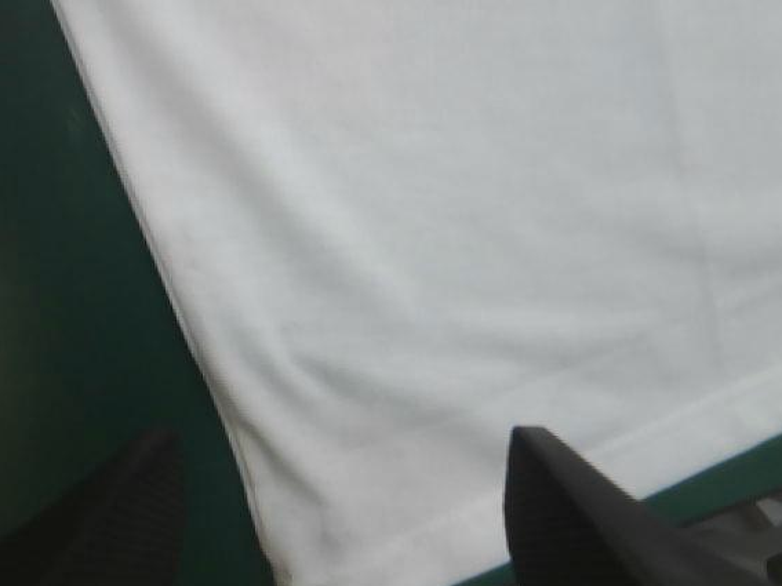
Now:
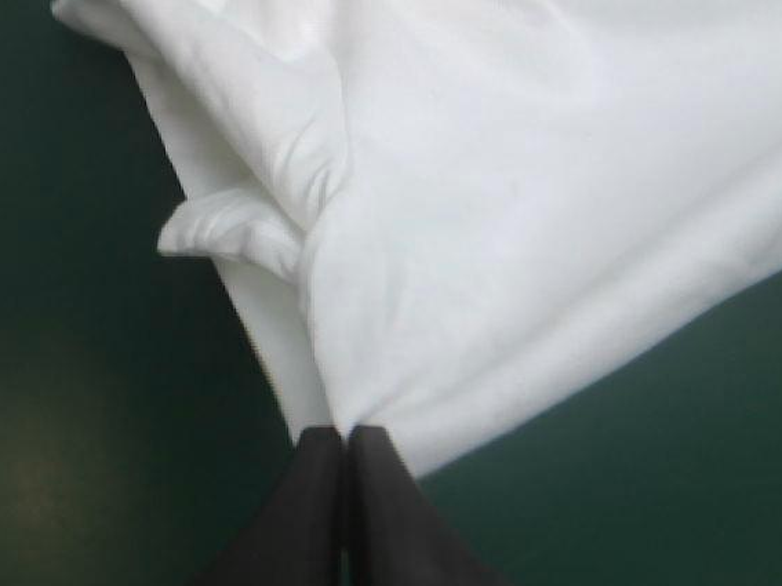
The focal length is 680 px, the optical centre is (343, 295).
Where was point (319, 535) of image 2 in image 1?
on the gripper
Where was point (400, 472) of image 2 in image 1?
on the gripper
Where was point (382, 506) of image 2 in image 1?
on the gripper
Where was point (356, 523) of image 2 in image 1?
on the gripper
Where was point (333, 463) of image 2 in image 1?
on the gripper
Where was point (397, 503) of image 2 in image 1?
on the gripper
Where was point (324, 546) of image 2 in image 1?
on the gripper
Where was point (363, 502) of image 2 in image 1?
on the gripper
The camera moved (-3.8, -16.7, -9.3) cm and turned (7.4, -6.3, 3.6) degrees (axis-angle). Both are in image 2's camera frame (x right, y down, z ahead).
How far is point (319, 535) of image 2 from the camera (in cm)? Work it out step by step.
Same point in image 1: it moves with the camera, so can't triangulate
Depth ≈ 8.3 cm
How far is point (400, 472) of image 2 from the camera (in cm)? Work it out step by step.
Same point in image 1: it moves with the camera, so can't triangulate
Depth ≈ 9.8 cm
